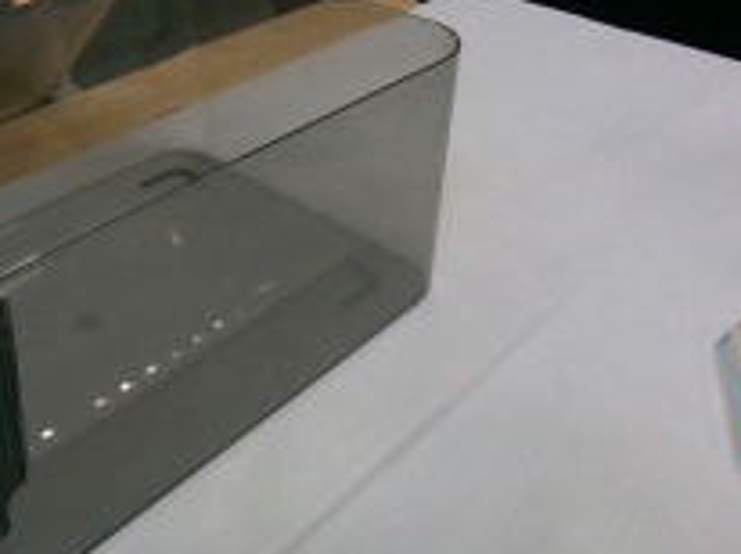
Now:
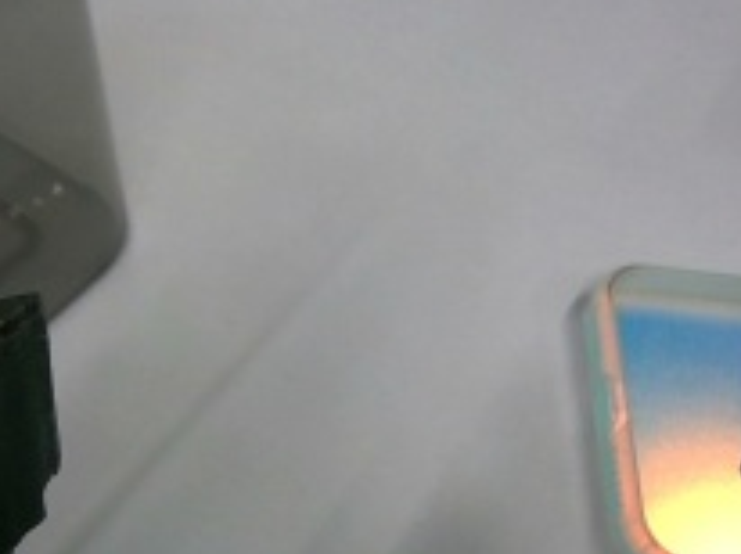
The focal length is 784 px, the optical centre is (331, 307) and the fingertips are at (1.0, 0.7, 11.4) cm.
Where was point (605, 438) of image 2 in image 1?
out of view
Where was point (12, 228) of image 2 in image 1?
[360, 275]
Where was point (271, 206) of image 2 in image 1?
[516, 277]
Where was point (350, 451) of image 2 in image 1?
[575, 407]
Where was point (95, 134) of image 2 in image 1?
[424, 230]
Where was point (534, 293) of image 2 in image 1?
[692, 333]
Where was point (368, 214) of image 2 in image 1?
[579, 284]
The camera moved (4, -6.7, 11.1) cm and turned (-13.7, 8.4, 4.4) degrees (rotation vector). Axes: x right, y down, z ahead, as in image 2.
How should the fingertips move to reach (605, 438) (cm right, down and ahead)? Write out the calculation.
In image 1: out of view, so can't triangulate
Depth by eye ≈ 16.8 cm
Right of the camera = (x − centre x) × depth ÷ focal length = (605 − 331) × 16.8 ÷ 784 = 5.9 cm
Down from the camera = (y − centre y) × depth ÷ focal length = (438 − 307) × 16.8 ÷ 784 = 2.8 cm
From the fingertips = (right, down, depth) − fingertips = (5.9, 2.8, 16.8) − (1.0, 0.7, 11.4) = (4.9, 2.1, 5.4) cm
Between the fingers? no
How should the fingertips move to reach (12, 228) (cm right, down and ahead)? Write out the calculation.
In image 1: (360, 275)
Lens distortion: small
Without the rotation = (360, 275) rotated by (13.7, -8.4, -4.4) degrees = (233, 83)
Disparity in x = 233 − 12 = 221 px
Pixels from centre = 233 − 331 = -98 px
Depth = (focal length × move right − pixels from centre × move ahead) ÷ disparity = (784 × 4 − (-98) × 11.1) ÷ 221 = (3136 − (-1087.8)) ÷ 221 = 4223.8 ÷ 221 = 19.1 cm
Right of the camera = (x − centre x) × depth ÷ focal length = (12 − 331) × 19.1 ÷ 784 = -7.8 cm
Down from the camera = (y − centre y) × depth ÷ focal length = (228 − 307) × 19.1 ÷ 784 = -1.9 cm
From the fingertips = (right, down, depth) − fingertips = (-7.8, -1.9, 19.1) − (1.0, 0.7, 11.4) = (-8.8, -2.6, 7.7) cm
Between the fingers? no
